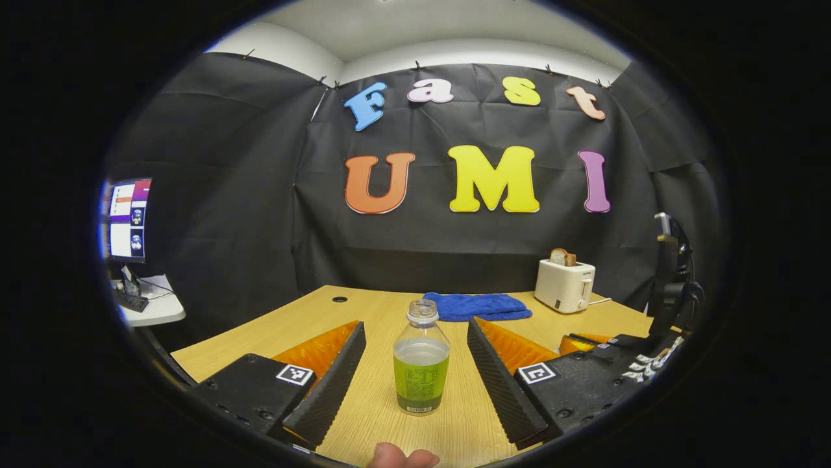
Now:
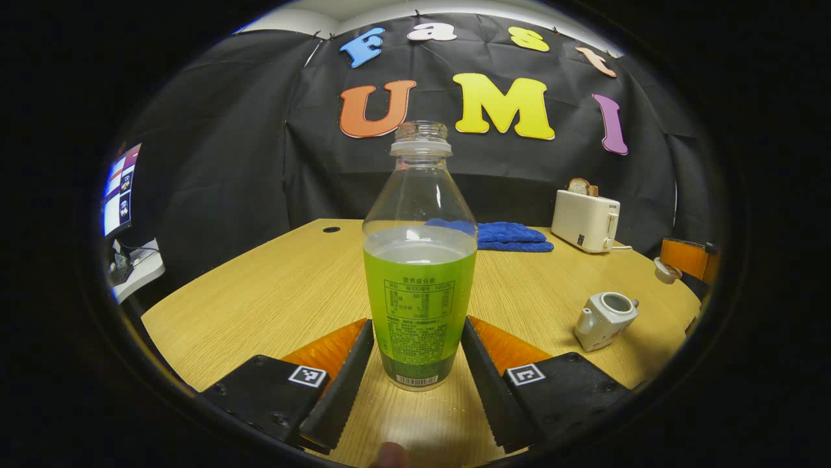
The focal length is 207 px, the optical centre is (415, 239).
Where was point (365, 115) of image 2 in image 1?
[369, 190]
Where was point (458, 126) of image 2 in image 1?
[452, 205]
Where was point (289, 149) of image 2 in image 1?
[297, 215]
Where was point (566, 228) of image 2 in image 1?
[546, 293]
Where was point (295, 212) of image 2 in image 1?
[303, 277]
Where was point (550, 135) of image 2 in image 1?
[535, 207]
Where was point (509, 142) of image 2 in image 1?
[498, 219]
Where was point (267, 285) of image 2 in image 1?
hidden
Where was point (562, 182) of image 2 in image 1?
[544, 252]
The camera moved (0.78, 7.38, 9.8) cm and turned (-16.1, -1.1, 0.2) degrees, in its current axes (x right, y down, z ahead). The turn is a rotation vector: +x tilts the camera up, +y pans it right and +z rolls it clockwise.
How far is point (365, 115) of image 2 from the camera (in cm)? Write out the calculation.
Same point in image 1: (369, 190)
Lens distortion: too large to triangulate
Estimated depth ≈ 59.9 cm
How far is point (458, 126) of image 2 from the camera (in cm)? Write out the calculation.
Same point in image 1: (452, 205)
Lens distortion: too large to triangulate
Estimated depth ≈ 55.4 cm
